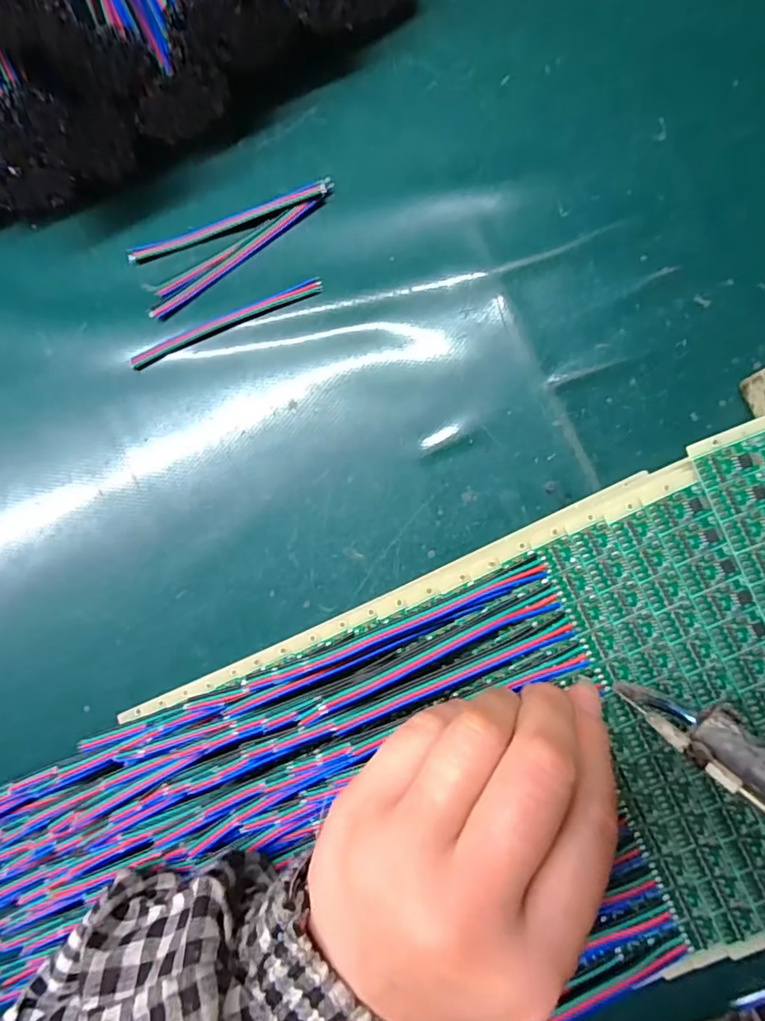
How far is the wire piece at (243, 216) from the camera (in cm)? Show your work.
Opposite edges: (128, 260), (333, 185)
Actual size ≈ 10.3 cm
Apparent size = √((333 - 128)² + (260 - 185)²) = 218 px
Focal length ≈ 530 px
Depth = focal length × actual size / apparent size = 530 × 10.3 / 218 = 25.0 cm
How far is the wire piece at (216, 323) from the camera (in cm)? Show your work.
Opposite edges: (130, 364), (322, 282)
Actual size ≈ 9.8 cm
Apparent size = √((322 - 130)² + (364 - 282)²) = 209 px
Depth = focal length × actual size / apparent size = 530 × 9.8 / 209 = 24.9 cm
